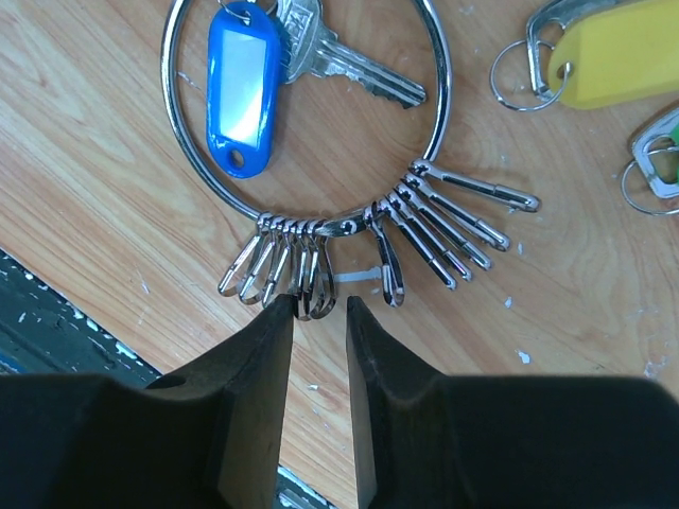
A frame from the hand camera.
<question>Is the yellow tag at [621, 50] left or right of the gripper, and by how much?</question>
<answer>right by 0.073m</answer>
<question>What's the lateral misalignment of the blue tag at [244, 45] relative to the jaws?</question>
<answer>left by 0.018m</answer>
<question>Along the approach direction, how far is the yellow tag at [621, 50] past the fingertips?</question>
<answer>0.016m</answer>
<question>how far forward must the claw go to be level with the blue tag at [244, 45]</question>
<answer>0.030m</answer>
